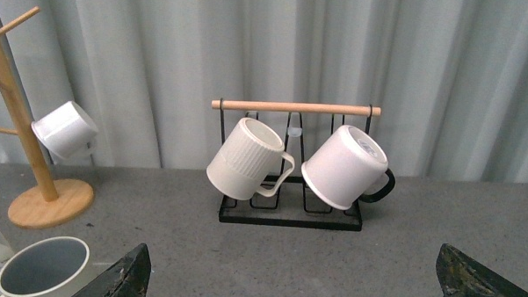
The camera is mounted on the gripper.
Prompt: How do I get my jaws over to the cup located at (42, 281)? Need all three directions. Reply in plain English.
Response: Estimate: 24.4 centimeters to the left, 22.0 centimeters down and 19.3 centimeters forward.

